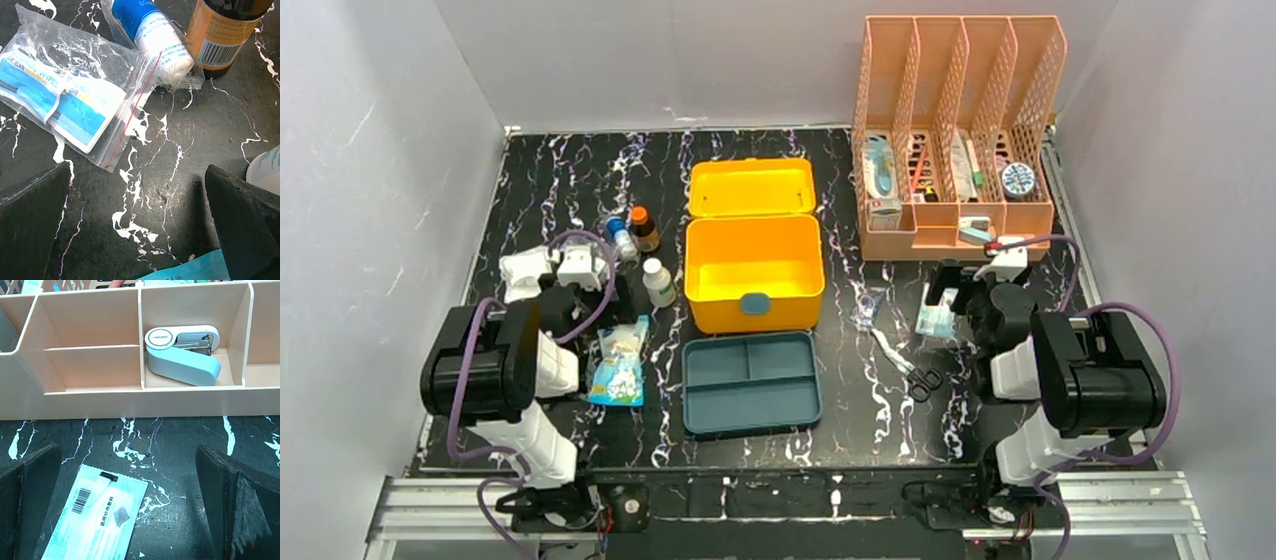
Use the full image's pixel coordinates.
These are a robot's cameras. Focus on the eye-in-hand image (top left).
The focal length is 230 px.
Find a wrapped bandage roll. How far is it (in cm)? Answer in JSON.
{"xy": [154, 32], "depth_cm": 16.3}
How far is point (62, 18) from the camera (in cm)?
20.1
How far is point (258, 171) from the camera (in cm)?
14.4
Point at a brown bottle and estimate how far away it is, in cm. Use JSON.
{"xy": [221, 35], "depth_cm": 14.8}
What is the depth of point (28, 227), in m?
0.10
